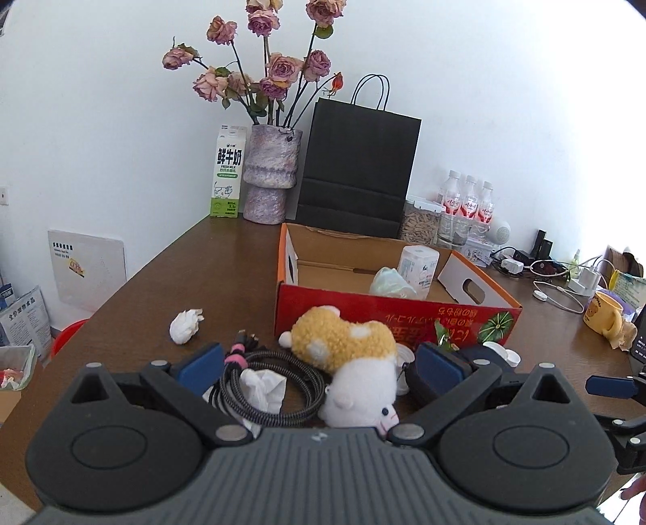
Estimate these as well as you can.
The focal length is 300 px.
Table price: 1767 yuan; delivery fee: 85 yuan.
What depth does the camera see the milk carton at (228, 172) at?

682 mm

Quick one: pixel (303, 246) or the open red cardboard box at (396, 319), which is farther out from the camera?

pixel (303, 246)

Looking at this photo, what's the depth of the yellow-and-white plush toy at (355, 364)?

243 mm

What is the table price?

1767 yuan.

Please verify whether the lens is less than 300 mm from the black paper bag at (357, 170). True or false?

false

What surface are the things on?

A dark brown tabletop.

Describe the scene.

A cluttered brown table stands against a white wall, with an open red cardboard box, plush toys and a coiled dark cable on it. Behind them are a vase of pink flowers, a black paper bag and some clear bottles. Black robot or gripper hardware fills the bottom of the view.

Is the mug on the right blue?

No, the mug on the right is yellow.

